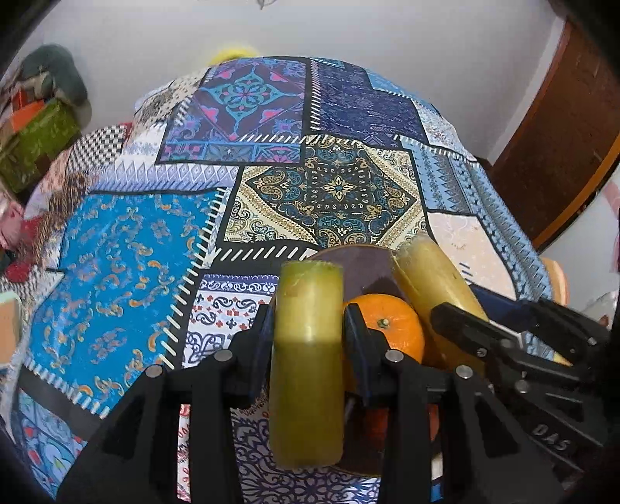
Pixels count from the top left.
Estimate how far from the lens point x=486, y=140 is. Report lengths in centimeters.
146.4 centimeters

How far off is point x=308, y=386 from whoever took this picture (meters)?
0.080 meters

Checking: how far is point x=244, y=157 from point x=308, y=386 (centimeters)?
27.5 centimeters

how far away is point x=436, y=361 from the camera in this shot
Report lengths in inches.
4.8 inches

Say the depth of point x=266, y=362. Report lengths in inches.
3.3 inches

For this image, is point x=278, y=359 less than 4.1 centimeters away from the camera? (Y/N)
N

